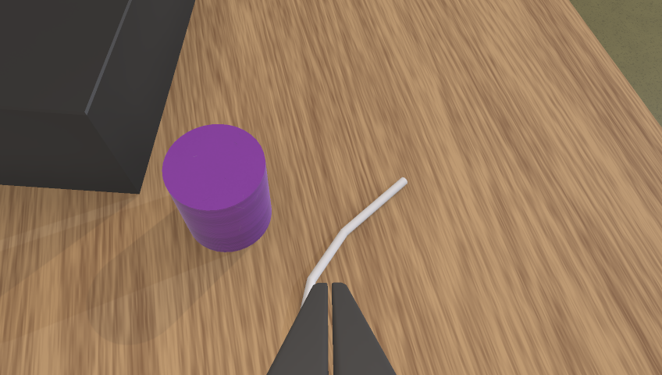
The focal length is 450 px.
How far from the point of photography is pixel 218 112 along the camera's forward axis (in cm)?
24.7

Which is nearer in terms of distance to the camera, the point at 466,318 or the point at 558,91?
the point at 466,318

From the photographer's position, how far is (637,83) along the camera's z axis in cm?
126.1

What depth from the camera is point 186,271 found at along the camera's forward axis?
0.20m

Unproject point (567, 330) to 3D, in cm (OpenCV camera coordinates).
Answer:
(10.6, 6.4, 20.1)

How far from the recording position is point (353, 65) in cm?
27.1

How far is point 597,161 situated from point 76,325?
271mm

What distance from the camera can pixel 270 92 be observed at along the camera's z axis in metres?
0.26

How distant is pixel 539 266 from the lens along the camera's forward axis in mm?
215

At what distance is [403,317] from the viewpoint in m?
0.20

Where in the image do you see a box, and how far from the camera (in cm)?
(85, 89), 17.0 cm

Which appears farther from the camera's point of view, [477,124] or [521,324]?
[477,124]

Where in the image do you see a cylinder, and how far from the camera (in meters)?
(219, 186), 0.175 meters

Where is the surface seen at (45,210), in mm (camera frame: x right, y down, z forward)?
(-136, 11, 214)

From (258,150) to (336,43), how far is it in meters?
0.12

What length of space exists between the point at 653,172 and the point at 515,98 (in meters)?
0.08

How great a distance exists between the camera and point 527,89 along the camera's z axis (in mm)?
269

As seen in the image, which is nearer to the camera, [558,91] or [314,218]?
[314,218]

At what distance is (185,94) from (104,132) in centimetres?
7.9
